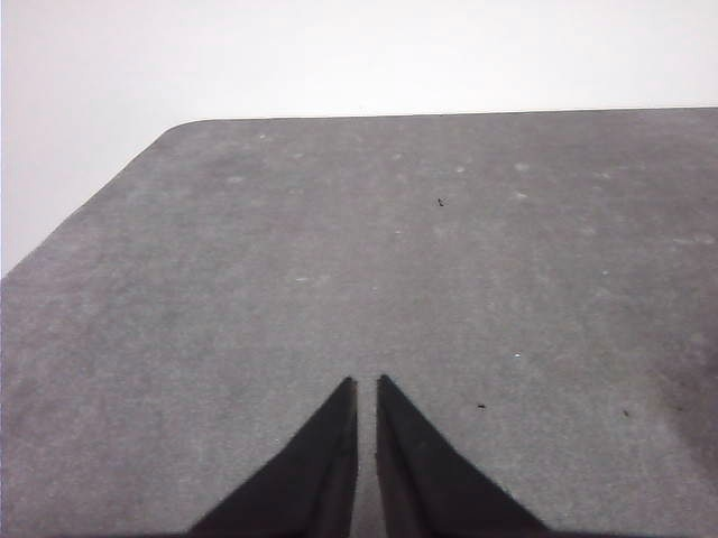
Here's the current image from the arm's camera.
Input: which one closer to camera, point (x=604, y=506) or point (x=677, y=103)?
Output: Point (x=604, y=506)
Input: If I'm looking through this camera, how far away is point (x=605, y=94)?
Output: 697 mm
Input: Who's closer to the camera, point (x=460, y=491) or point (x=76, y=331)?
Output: Point (x=460, y=491)
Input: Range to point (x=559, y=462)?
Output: 240 mm
